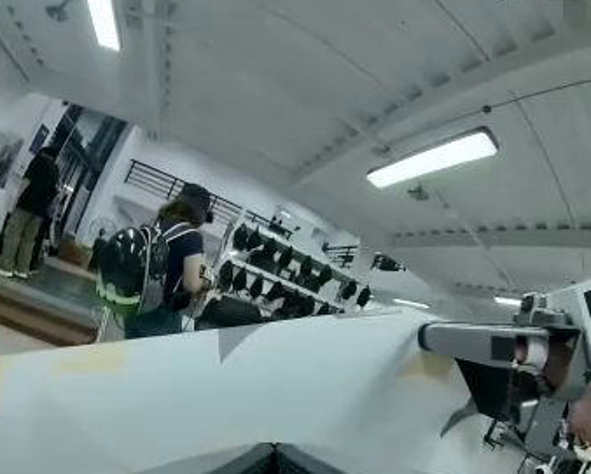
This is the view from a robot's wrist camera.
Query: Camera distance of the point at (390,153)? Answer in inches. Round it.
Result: approx. 103 inches
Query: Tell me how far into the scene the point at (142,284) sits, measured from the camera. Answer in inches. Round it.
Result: approx. 43 inches
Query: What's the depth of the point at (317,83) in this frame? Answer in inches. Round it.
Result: approx. 85 inches
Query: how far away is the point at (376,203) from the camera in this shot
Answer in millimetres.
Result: approx. 3746 millimetres
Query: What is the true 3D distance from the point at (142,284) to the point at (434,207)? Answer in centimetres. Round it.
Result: approx. 326 centimetres
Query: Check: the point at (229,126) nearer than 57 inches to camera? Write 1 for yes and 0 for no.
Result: 0
